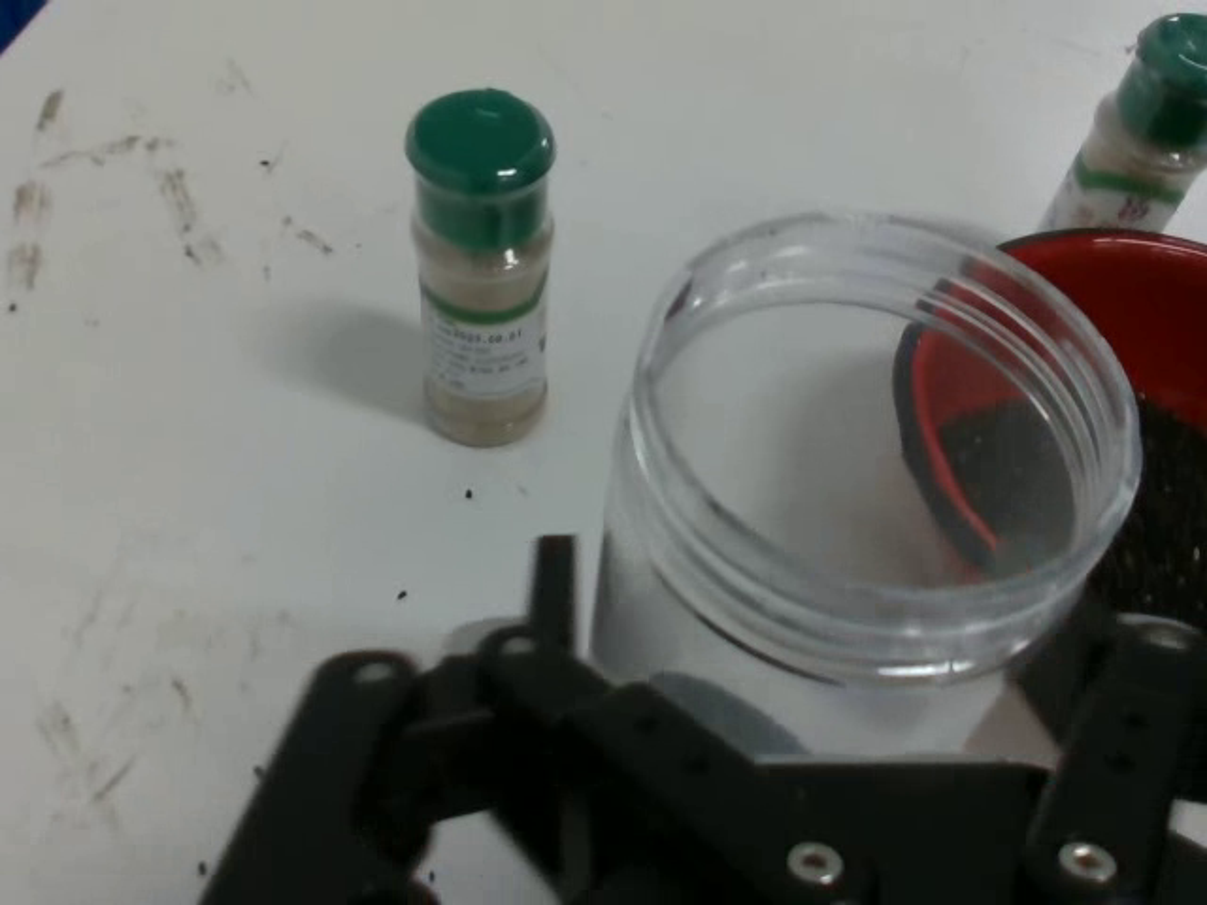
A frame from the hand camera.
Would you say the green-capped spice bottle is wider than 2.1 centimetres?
yes
